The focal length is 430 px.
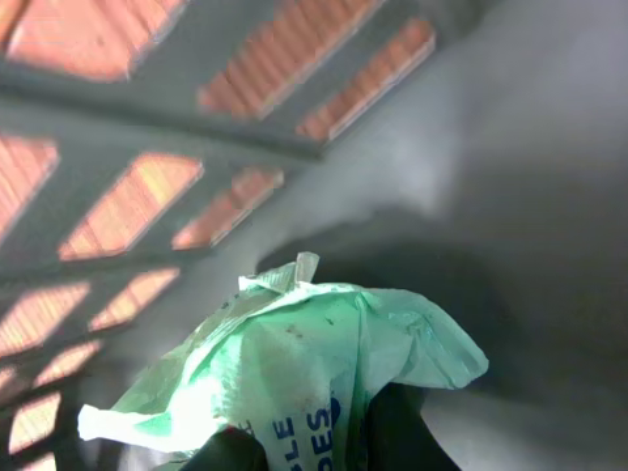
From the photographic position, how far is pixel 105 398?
5.40 inches

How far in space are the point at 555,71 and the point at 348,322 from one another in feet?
0.203

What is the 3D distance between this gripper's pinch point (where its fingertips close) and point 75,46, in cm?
16.0

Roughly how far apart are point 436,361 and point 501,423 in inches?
0.89

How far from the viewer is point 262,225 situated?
108mm

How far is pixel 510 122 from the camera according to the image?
83 mm

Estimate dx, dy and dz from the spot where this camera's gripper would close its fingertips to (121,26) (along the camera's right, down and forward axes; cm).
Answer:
(-7.1, -11.1, 6.1)

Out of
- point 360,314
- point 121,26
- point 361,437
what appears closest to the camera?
point 361,437

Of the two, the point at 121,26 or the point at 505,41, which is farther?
the point at 121,26

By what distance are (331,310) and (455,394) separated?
0.123 feet

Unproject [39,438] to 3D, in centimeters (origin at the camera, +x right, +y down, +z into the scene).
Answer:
(-8.5, 6.3, 13.1)

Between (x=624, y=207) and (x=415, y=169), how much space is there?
4.0 centimetres

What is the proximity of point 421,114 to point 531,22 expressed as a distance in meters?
0.025

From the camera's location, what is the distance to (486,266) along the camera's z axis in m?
0.090

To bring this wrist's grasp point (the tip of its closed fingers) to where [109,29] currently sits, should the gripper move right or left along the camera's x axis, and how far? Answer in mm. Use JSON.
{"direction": "left", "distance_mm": 77}

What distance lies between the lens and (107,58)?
161 mm

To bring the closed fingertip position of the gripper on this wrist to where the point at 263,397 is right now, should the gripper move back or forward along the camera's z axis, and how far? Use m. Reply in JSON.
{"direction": "back", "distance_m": 0.022}

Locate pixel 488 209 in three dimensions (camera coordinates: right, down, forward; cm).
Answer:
(3.6, -0.5, 8.8)

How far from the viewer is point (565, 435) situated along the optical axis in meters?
0.089

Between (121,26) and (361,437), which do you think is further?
(121,26)

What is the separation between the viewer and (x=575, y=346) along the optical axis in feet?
0.282

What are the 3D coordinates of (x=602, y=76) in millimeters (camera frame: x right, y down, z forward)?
(52, -29, 75)

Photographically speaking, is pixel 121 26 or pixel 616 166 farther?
pixel 121 26

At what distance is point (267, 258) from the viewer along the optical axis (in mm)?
109

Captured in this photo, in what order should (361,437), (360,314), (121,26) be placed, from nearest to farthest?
(361,437), (360,314), (121,26)

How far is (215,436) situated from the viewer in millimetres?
63

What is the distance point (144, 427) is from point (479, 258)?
3.02 inches
